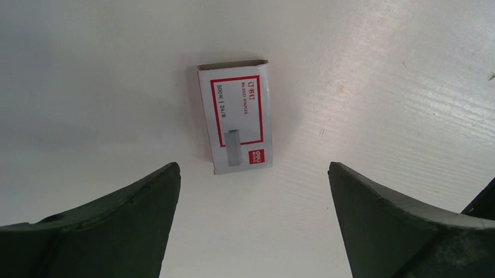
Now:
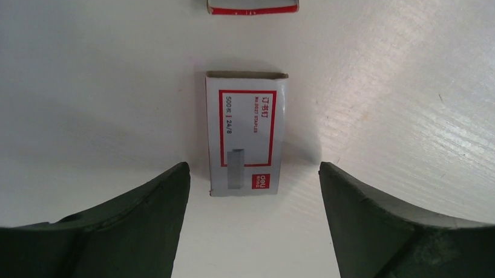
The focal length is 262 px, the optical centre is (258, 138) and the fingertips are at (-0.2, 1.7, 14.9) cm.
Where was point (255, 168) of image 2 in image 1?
[250, 145]
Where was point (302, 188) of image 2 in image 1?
[294, 160]
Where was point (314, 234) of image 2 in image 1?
[311, 200]
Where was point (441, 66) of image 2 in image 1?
[401, 37]
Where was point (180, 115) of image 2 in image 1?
[180, 106]
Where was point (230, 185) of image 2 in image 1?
[231, 162]
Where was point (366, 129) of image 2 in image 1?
[343, 100]
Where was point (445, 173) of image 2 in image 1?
[419, 132]
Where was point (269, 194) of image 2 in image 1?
[265, 167]
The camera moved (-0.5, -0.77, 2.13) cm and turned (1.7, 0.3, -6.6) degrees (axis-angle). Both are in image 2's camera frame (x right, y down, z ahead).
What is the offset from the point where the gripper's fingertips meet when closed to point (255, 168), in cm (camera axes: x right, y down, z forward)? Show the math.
In image 1: (250, 145)
Lens distortion: small
With the camera's turn undone = (250, 145) rotated by (-1.7, -0.3, 6.6) degrees = (247, 152)
Shift in y = 152 - 168 = -16 px
Pixels from centre = 152 - 138 = 14 px
Depth = (focal length * move down - pixels from centre * move ahead) / shift = (262 * (-0.77) - 14 * 2.13) / (-16) = (-201.74 - 29.82) / (-16) = -231.56 / (-16) = 14.5 cm
Right of the camera = (x - centre x) * depth / focal length = (255 - 258) * 14.5 / 262 = -0.2 cm
Down from the camera = (y - centre y) * depth / focal length = (168 - 138) * 14.5 / 262 = 1.7 cm
From the fingertips = (right, down, depth) - fingertips = (-0.2, 1.7, 14.5) - (-0.2, 1.7, 14.9) = (0.0, 0.0, -0.4) cm
Between the fingers? yes
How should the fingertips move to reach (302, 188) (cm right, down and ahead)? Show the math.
In image 1: (294, 160)
Lens distortion: small
With the camera's turn undone = (294, 160) rotated by (-1.7, -0.3, 6.6) degrees = (289, 172)
Shift in y = 172 - 188 = -16 px
Pixels from centre = 172 - 138 = 34 px
Depth = (focal length * move down - pixels from centre * move ahead) / shift = (262 * (-0.77) - 34 * 2.13) / (-16) = (-201.74 - 72.42) / (-16) = -274.16 / (-16) = 17.1 cm
Right of the camera = (x - centre x) * depth / focal length = (302 - 258) * 17.1 / 262 = 2.9 cm
Down from the camera = (y - centre y) * depth / focal length = (188 - 138) * 17.1 / 262 = 3.3 cm
From the fingertips = (right, down, depth) - fingertips = (2.9, 3.3, 17.1) - (-0.2, 1.7, 14.9) = (3.1, 1.6, 2.2) cm
Between the fingers? no
